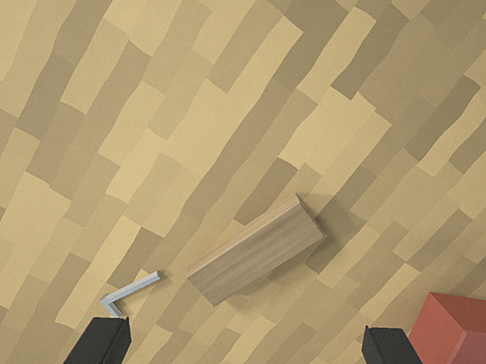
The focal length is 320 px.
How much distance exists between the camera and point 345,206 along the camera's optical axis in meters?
0.175

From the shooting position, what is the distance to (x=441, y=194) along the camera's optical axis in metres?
0.175

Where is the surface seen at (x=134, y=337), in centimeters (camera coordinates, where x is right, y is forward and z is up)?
(-6.7, 19.8, -9.6)

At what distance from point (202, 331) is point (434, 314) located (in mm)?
139

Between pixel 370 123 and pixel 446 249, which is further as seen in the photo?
pixel 446 249

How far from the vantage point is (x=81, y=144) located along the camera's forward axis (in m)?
0.158

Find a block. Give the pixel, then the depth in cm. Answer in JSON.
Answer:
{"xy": [254, 250], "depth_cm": 16.6}

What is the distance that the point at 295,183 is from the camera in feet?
0.556

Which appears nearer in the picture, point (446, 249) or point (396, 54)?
point (396, 54)

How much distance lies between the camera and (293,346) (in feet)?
0.677

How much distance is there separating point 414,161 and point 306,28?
0.088m

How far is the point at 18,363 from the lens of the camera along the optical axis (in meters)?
0.201

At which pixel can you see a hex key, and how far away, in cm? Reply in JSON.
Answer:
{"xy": [126, 291], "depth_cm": 18.1}

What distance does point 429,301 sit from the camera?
193mm

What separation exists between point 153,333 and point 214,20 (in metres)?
0.180

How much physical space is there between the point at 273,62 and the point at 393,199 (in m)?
0.098

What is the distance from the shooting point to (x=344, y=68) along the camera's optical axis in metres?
0.151

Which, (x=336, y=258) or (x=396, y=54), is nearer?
(x=396, y=54)

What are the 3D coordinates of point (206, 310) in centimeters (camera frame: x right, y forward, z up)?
(-2.2, 19.4, -7.7)
